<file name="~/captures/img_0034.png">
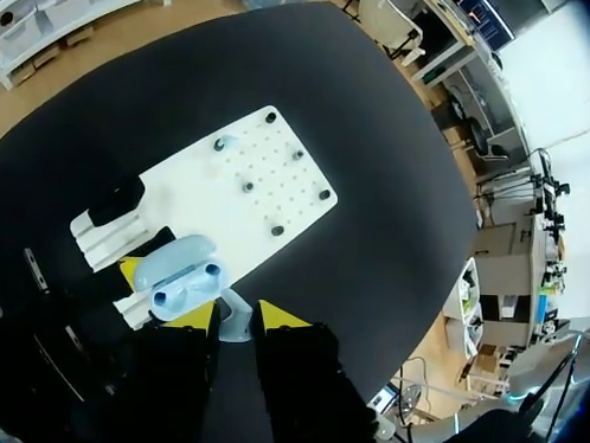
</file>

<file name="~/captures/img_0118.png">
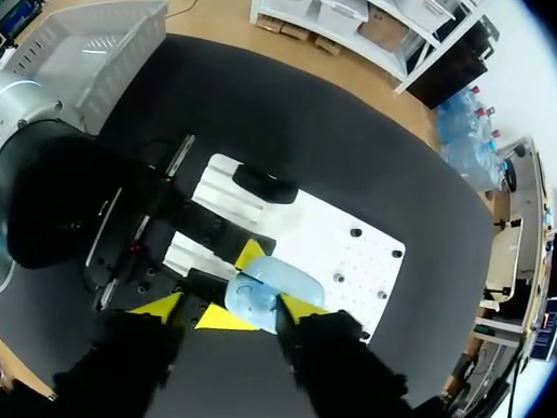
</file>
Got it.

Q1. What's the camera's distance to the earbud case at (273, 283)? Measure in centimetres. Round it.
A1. 11 cm

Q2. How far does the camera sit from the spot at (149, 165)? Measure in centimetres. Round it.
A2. 12 cm

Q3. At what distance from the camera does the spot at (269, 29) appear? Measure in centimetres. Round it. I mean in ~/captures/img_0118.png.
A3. 121 cm

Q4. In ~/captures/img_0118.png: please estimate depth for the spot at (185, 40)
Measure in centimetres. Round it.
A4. 28 cm

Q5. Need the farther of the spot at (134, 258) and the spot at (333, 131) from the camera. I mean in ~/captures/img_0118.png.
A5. the spot at (333, 131)

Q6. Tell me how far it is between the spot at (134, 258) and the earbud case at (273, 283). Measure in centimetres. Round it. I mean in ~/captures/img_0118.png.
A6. 8 cm

